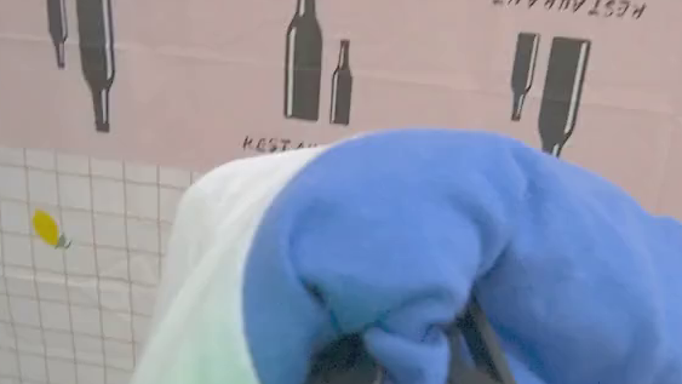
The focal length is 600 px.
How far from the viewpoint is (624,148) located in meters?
0.724

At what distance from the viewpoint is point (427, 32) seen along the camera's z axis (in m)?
0.735

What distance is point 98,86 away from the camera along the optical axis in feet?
2.709

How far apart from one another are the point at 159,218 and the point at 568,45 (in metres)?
0.579

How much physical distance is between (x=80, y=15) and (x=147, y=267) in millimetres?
346

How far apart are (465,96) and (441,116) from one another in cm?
3.9

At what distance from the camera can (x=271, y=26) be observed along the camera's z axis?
766 millimetres

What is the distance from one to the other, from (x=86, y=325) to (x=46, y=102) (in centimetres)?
33.6

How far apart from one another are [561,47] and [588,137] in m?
0.114

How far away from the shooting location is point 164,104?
0.815m

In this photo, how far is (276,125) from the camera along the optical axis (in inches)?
31.34

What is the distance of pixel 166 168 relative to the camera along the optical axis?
83.8 centimetres

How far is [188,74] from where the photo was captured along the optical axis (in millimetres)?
799

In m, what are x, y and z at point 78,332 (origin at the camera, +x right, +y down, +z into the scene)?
(-0.407, 0.218, 0.934)

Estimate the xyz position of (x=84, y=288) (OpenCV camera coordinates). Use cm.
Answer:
(-38.4, 14.6, 91.0)

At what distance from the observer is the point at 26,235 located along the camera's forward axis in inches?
35.62

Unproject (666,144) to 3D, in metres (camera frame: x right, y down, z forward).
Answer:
(0.403, -0.060, 0.714)
